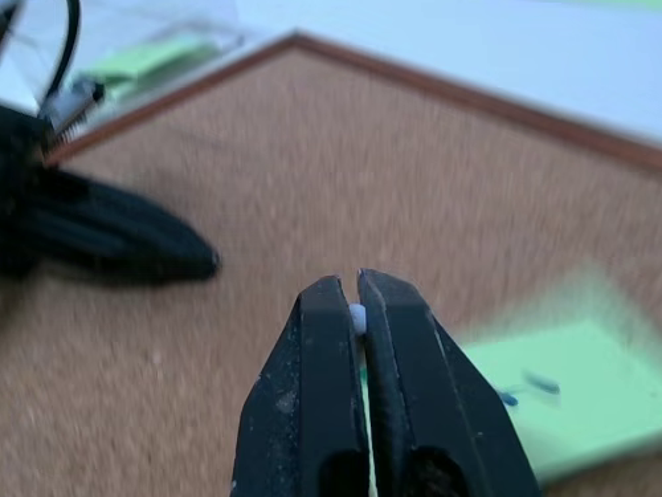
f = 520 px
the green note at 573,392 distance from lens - 142 millimeters.
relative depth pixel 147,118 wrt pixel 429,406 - 230 millimeters.
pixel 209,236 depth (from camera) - 209 millimeters.
